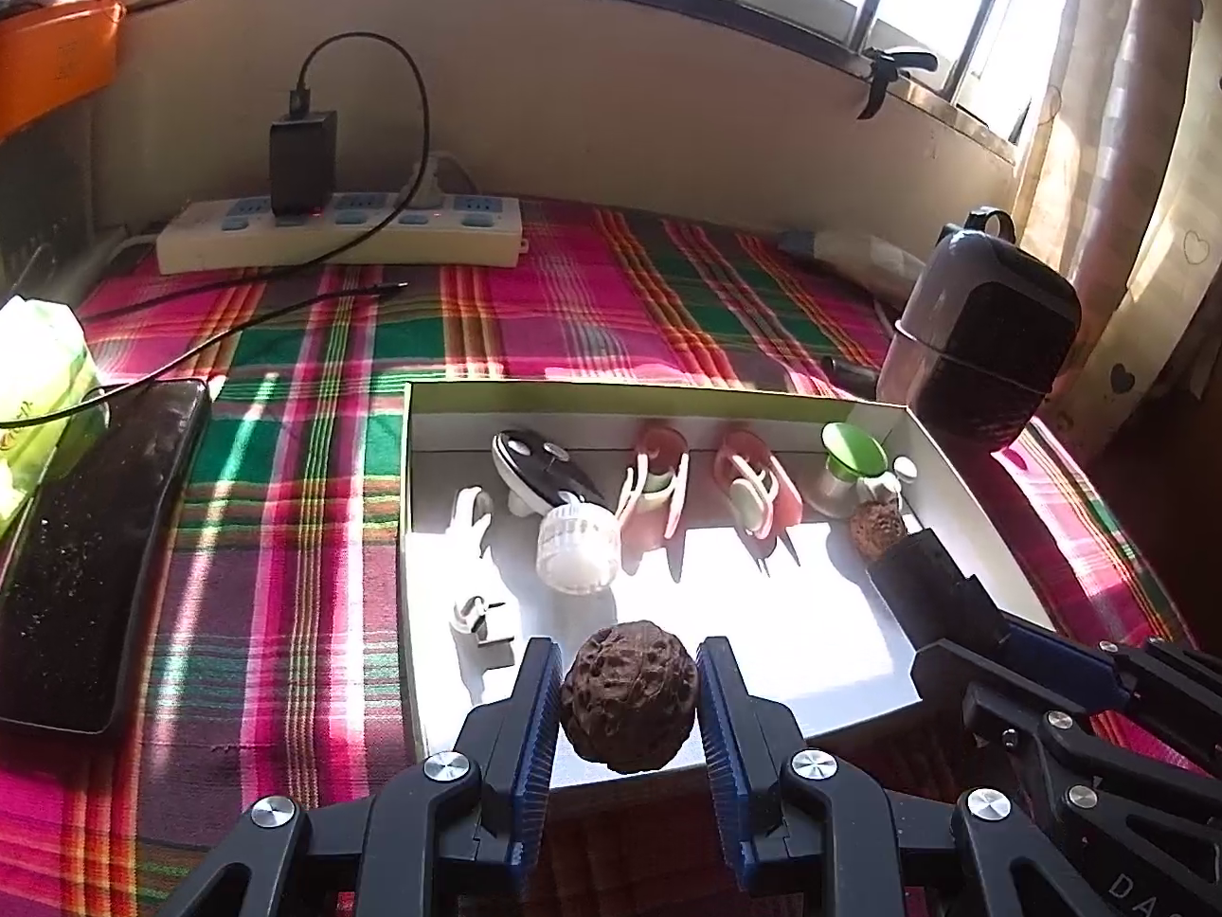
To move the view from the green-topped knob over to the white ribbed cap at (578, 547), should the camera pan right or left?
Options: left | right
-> left
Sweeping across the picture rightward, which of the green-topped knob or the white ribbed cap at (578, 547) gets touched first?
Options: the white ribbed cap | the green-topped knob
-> the white ribbed cap
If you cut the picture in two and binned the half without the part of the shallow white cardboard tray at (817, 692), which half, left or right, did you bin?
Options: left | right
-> left
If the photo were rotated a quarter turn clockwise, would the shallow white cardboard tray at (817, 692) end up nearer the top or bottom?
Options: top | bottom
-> bottom
